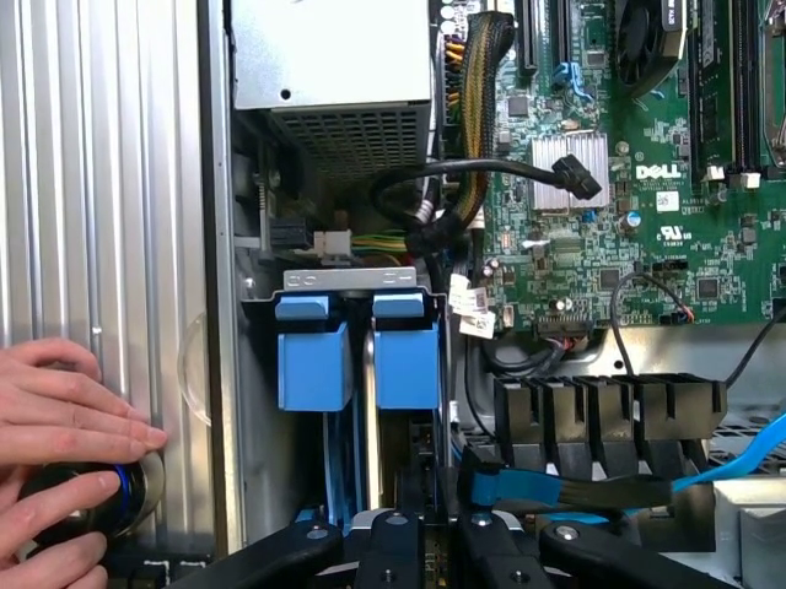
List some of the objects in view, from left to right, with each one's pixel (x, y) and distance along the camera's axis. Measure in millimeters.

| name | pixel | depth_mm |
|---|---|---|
| ribbed metal panel | [101, 220] | 330 |
| braided cable bundle | [491, 34] | 212 |
| black plastic bracket | [520, 410] | 220 |
| blue cable | [561, 75] | 279 |
| black power connector | [575, 178] | 230 |
| blue cable | [576, 77] | 278 |
| silver heatsink | [591, 150] | 281 |
| black cooling fan | [651, 36] | 232 |
| green motherboard | [721, 248] | 287 |
| blue cable | [773, 436] | 177 |

